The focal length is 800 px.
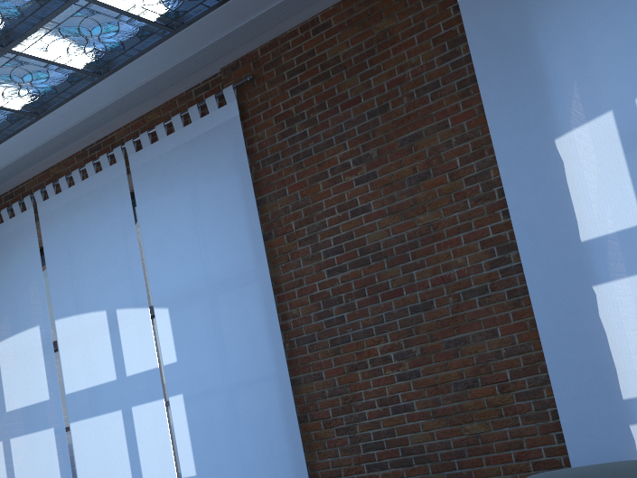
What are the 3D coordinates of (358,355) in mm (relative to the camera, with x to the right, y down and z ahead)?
(263, 769, 5242)

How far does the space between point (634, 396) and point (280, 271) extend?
2.55 meters

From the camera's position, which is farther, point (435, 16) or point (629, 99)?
point (435, 16)

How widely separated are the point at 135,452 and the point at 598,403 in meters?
3.75

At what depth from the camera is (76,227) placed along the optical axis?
696 cm

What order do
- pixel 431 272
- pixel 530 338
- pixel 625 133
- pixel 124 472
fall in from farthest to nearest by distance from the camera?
pixel 124 472, pixel 431 272, pixel 530 338, pixel 625 133

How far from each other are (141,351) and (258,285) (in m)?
1.33

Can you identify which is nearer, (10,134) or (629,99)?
(629,99)

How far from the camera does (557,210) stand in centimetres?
443

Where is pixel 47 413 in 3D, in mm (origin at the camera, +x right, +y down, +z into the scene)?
(-2392, 1541, 7061)

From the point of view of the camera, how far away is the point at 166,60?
587 cm

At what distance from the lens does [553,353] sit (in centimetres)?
438

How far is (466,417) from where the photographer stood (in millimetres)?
4748

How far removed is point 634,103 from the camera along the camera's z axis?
13.8ft

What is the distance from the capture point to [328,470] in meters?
5.32

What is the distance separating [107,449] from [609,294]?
4.29 metres

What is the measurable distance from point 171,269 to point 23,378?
213cm

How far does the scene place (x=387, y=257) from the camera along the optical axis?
5.16 metres

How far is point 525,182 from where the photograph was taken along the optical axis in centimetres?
455

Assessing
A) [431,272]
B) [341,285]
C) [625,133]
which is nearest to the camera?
[625,133]

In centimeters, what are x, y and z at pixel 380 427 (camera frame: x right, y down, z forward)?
(40, 122, 510)

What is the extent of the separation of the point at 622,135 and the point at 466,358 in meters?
1.55
